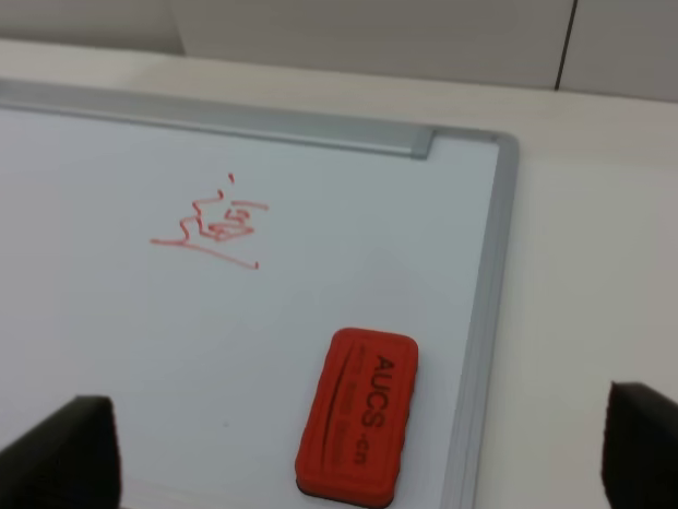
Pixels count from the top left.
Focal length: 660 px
Find which of pixel (415, 113) and pixel (144, 446) lies farther from the camera. Answer in a sentence.
=> In terms of distance to the camera, between pixel (415, 113) and pixel (144, 446) the larger belongs to pixel (415, 113).
Give me the range from the camera to pixel (548, 308). (Unit: centimetres) Answer in a sentence.
=> Measured from the camera, pixel (548, 308) is 46.8 cm away.
What's the distance to pixel (552, 359) from the camera position (centimetres)? Answer in a sentence.
=> The distance from the camera to pixel (552, 359) is 43.9 cm.
